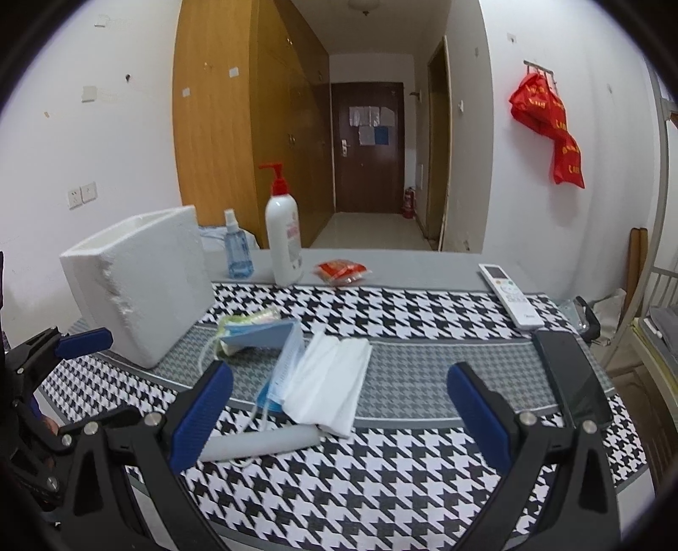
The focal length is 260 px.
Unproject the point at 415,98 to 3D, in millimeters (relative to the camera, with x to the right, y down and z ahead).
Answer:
(1064, -2670, 2829)

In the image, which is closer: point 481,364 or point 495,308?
point 481,364

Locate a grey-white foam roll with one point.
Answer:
[259, 443]

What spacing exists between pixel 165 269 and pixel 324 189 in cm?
317.2

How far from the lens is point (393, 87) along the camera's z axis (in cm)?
281.3

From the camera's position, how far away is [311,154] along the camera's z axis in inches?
95.28

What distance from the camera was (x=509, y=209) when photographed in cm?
109.7

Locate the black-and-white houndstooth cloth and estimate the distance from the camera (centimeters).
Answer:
(382, 479), 16.0 centimeters

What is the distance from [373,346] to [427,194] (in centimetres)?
276.7

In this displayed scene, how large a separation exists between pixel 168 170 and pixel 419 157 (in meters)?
2.915

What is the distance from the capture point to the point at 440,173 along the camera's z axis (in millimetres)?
2385

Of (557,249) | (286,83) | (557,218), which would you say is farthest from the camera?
(286,83)

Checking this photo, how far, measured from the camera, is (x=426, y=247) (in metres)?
2.563

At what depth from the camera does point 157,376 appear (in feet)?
0.815

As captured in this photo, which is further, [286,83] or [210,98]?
[286,83]

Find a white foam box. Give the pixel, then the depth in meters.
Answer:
[140, 280], 0.234 meters

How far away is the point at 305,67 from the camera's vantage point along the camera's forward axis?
1853 millimetres

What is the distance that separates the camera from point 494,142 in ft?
3.106

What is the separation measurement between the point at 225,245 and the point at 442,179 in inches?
101.60

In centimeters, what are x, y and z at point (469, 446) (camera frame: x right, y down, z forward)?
(11.3, 13.7, 17.4)
